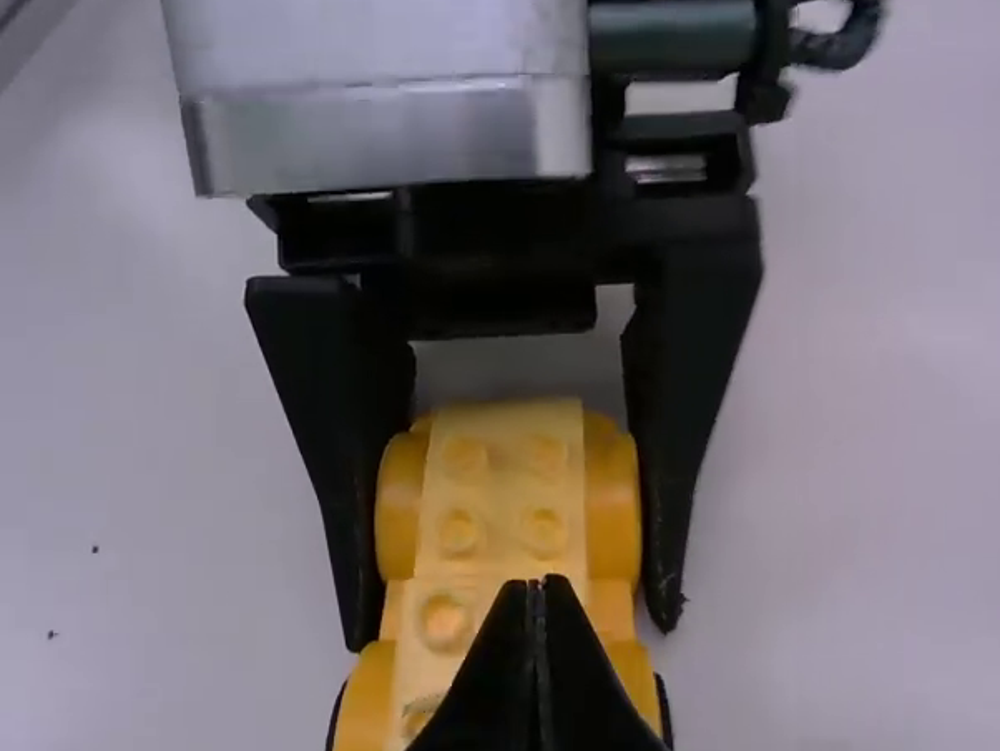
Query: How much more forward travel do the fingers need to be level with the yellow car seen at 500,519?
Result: Around 3.0cm forward.
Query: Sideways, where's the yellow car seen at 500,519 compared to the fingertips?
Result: Maybe 0.7cm left.
